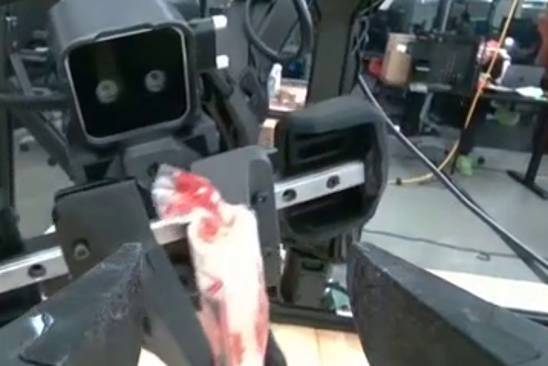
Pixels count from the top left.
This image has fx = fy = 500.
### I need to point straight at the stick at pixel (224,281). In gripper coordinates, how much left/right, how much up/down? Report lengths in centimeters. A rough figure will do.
left 1 / down 2

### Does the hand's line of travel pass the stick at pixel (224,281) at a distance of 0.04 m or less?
yep

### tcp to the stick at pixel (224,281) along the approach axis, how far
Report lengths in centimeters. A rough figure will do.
3

